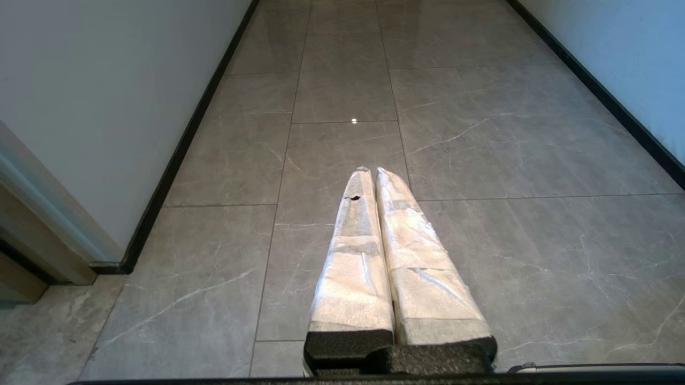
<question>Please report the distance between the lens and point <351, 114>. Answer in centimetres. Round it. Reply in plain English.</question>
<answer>Somewhere near 134 centimetres.</answer>
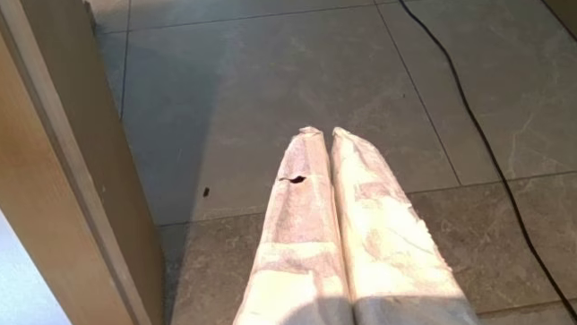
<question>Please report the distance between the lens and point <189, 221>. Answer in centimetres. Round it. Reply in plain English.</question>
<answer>Somewhere near 98 centimetres.</answer>
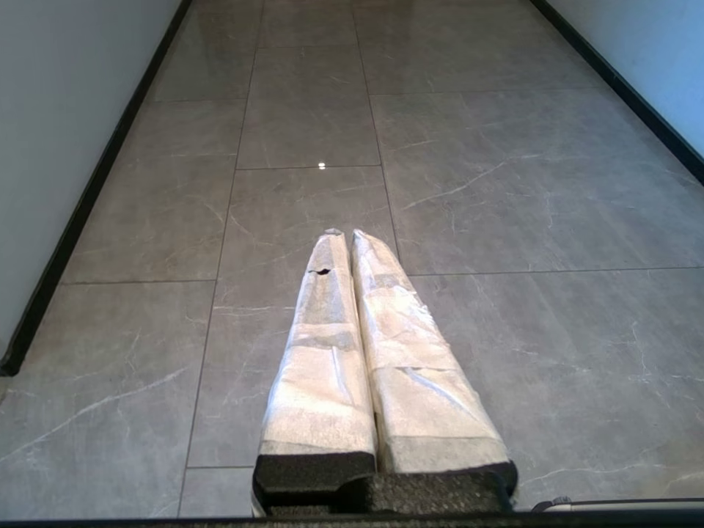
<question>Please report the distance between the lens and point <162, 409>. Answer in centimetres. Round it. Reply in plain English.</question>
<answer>Somewhere near 80 centimetres.</answer>
